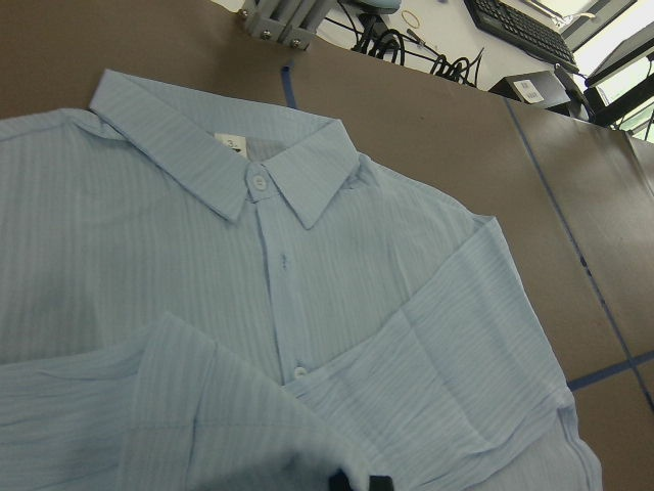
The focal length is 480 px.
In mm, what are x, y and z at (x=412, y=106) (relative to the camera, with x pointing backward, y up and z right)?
(-547, 163, 98)

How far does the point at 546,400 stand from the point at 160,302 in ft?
1.094

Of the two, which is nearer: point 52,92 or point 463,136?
point 52,92

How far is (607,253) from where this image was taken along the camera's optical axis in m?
0.659

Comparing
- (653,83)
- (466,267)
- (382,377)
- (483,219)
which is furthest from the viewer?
(653,83)

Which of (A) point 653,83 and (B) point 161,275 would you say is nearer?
(B) point 161,275

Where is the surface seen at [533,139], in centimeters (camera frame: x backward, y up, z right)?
(-69.6, 15.9, 30.2)

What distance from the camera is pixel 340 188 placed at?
0.415m

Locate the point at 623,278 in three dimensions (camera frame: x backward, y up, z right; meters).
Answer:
(-0.651, -0.042, 0.407)

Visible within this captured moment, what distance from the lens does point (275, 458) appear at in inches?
7.48

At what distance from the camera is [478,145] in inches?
23.33

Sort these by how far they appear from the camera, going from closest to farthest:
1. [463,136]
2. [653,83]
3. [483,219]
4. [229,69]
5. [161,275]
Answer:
[161,275] < [229,69] < [483,219] < [463,136] < [653,83]

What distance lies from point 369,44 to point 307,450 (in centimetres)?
63.5

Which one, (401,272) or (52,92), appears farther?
(401,272)

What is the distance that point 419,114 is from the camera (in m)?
0.549

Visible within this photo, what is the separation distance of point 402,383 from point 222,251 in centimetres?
16.2

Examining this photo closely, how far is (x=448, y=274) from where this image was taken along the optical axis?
44.3 centimetres

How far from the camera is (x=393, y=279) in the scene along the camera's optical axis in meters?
0.401

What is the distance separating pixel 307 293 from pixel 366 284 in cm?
5.9

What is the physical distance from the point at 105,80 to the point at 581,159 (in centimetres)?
71.4

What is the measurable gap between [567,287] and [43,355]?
529mm

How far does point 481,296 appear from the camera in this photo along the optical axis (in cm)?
45.7

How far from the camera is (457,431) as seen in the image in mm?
352
